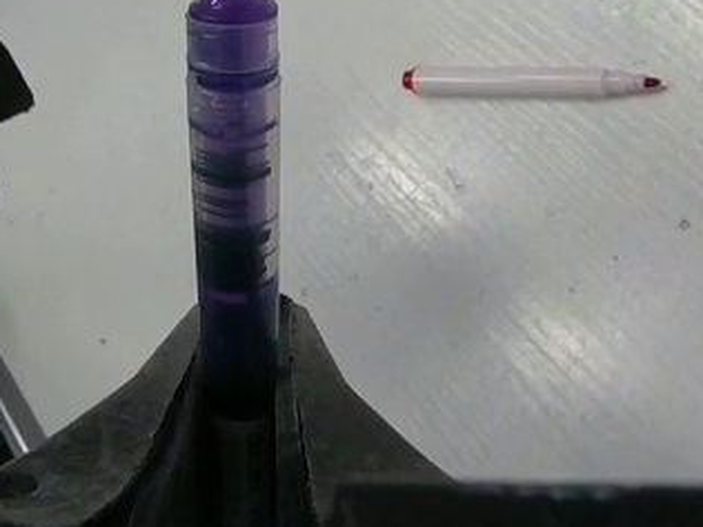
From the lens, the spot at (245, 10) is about 0.083m away.
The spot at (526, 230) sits 0.299m from the camera.
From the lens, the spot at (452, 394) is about 0.315m away.
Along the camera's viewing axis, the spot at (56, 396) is 0.429m out.
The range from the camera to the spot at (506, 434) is 0.304m.
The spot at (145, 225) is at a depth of 0.394m.
